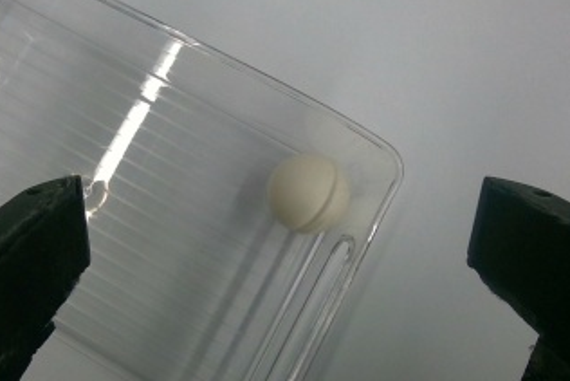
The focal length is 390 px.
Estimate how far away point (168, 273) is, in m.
0.221
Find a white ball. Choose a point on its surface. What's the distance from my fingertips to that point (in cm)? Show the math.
Where the fingertips would meet: pixel (276, 190), depth ≈ 11.4 cm
White ball: pixel (309, 188), depth ≈ 17.9 cm
Forward = object depth − fingertip depth = 17.9 − 11.4 = 6.5 cm
Right of the fingertips ≈ 2.0 cm
Down from the fingertips ≈ 0.4 cm
Total distance = √(forward² + right² + down²) = √(6.5² + 2.0² + 0.4²) = 6.8 cm
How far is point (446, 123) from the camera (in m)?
0.230
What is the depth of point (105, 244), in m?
0.223
